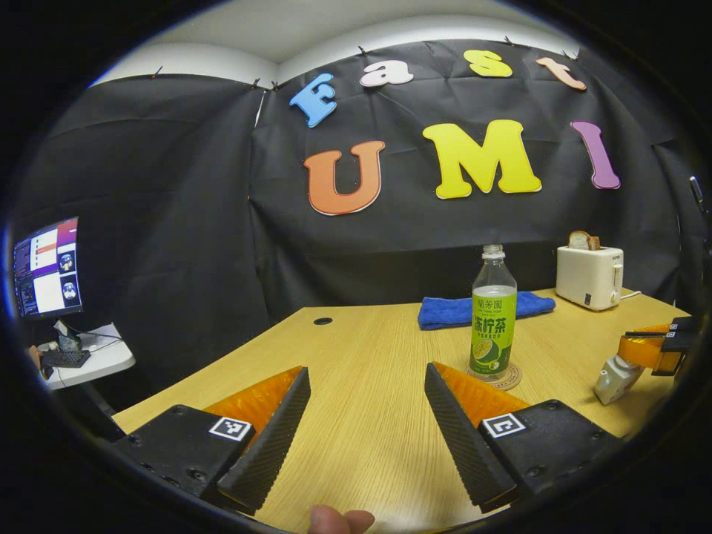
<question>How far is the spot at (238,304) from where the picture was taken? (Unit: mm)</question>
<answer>754</answer>
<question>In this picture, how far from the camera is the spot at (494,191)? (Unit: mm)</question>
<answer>552</answer>
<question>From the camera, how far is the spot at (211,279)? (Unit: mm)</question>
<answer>688</answer>
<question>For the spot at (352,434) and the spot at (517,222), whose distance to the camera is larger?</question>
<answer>spot at (517,222)</answer>
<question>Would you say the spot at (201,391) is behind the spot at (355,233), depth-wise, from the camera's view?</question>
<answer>no</answer>
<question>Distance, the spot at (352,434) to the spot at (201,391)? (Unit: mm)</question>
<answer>257</answer>
